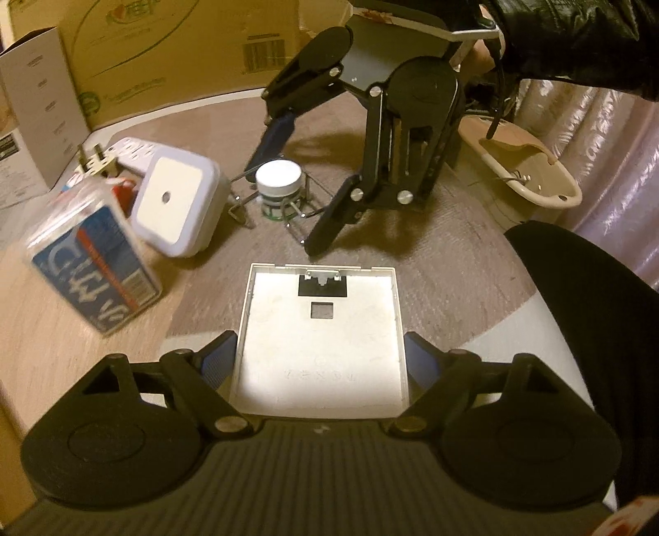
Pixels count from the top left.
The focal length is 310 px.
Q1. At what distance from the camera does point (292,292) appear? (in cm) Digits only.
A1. 17.4

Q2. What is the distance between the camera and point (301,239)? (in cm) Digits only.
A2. 20.5

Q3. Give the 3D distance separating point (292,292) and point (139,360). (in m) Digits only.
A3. 0.099

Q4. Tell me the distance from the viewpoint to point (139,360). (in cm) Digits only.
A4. 14.6

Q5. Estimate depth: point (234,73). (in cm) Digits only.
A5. 33.8

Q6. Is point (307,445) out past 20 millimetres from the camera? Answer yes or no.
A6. yes

